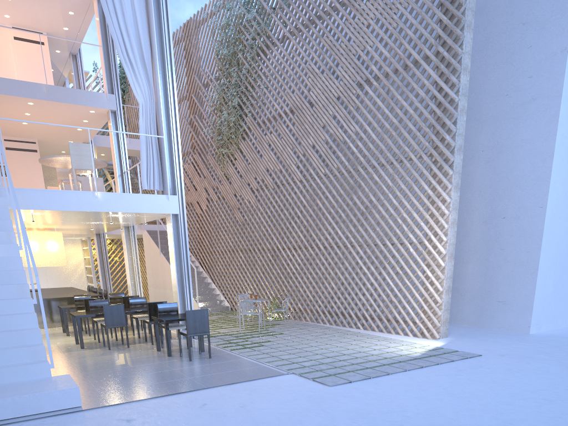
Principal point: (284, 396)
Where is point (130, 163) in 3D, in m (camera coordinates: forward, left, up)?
(9.12, 3.07, 4.65)

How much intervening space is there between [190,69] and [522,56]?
4844 mm

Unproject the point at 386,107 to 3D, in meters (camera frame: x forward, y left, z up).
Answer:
(4.42, -1.00, 2.80)

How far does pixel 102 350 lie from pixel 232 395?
6.66ft

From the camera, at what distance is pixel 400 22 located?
13.4ft

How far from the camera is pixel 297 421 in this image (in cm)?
237

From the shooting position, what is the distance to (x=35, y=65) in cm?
610

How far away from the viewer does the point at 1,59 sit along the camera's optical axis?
5904mm

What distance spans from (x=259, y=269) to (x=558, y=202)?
3.63 m

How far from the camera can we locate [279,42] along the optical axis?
531cm

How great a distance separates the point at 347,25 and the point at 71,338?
427cm

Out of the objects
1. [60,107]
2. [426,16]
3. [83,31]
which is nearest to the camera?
[426,16]

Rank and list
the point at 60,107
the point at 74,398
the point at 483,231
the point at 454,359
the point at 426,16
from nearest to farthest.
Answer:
1. the point at 74,398
2. the point at 454,359
3. the point at 426,16
4. the point at 483,231
5. the point at 60,107

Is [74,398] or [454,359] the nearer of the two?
[74,398]

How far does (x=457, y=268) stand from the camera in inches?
207

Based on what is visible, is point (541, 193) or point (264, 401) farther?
point (541, 193)

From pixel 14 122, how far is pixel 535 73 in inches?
241

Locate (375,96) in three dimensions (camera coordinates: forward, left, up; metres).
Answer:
(4.43, -0.89, 2.91)

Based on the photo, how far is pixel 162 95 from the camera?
4.19 m

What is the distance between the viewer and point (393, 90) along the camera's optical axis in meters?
4.27

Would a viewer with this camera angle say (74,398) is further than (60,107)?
No

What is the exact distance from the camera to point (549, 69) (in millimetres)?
4101

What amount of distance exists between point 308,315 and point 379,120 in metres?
2.29
